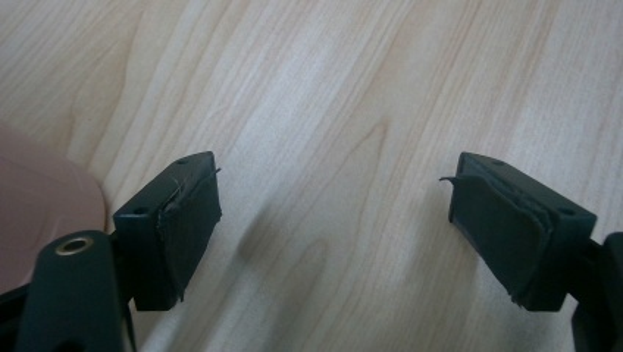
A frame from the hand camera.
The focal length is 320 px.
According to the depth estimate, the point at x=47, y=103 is 14.8 centimetres from the camera.
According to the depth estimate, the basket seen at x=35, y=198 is 9.1 centimetres from the camera.
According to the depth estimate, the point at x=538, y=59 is 12.0 centimetres from the camera.
